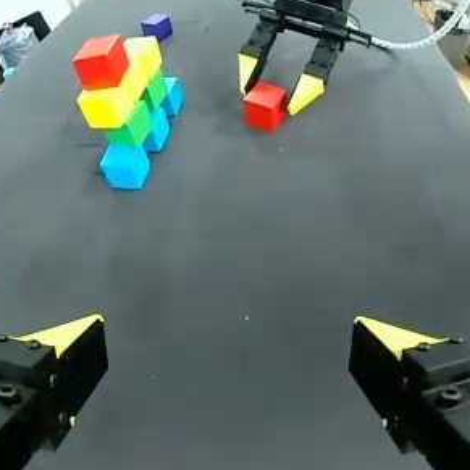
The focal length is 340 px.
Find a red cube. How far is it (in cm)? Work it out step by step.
Position in the image: (264, 102)
Edges: (264, 83), (264, 130)
Span in the image = 130 − 83 = 47 px
Actual span ≈ 4.5 cm
Depth = focal length × actual span / span in the image = 340 × 4.5 / 47 = 32.6 cm
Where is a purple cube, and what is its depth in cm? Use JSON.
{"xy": [159, 25], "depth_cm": 42.9}
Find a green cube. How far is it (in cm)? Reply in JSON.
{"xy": [134, 130], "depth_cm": 26.7}
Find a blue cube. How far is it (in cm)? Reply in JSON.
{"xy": [123, 165], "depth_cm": 27.1}
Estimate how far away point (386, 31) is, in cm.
41.6
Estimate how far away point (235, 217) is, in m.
0.265
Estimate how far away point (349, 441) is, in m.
0.159
